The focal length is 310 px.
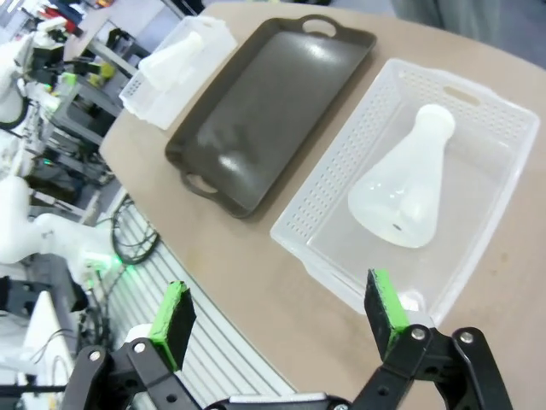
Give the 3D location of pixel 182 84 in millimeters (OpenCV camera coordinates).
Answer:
(-201, -278, 618)

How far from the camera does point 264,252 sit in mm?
450

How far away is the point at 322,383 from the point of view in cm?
34.9

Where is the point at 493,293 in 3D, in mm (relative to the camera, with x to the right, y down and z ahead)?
(253, 94, 282)

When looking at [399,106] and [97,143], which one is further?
[97,143]

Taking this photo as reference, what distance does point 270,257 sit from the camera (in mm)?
442

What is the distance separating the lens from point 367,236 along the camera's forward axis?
381mm

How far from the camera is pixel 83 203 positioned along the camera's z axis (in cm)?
249.3

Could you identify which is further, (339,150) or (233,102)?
(233,102)

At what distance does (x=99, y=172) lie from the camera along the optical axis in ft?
7.710

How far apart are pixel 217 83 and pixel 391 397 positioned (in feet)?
2.075

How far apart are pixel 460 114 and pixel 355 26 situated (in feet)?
0.951

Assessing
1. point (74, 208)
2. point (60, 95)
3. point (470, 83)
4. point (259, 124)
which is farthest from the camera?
point (74, 208)

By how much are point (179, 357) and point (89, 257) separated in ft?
2.769

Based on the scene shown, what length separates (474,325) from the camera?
0.283 metres

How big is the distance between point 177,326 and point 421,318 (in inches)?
3.75

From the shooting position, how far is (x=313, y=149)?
1.519ft
